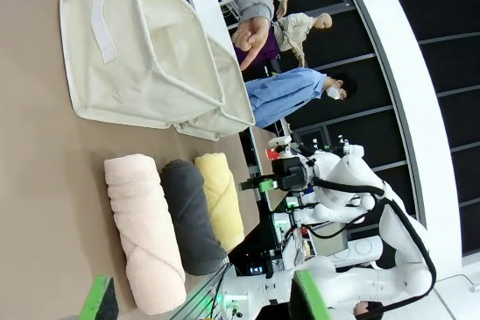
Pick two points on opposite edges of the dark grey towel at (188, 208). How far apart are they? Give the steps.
Real span ≈ 20.6 cm
Edge pixels: (174, 160), (208, 272)
Span in the image = sqrt((208 - 174)^2 + (272 - 160)^2) = 117 px
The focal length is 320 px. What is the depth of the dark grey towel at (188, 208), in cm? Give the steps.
Distance = focal length * real span / span in the image = 320 * 20.6 / 117 = 56.3 cm
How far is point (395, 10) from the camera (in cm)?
314.3
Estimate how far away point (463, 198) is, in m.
3.23
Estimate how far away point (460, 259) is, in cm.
332.3
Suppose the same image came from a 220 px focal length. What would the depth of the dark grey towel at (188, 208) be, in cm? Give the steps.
Distance = focal length * real span / span in the image = 220 * 20.6 / 117 = 38.7 cm
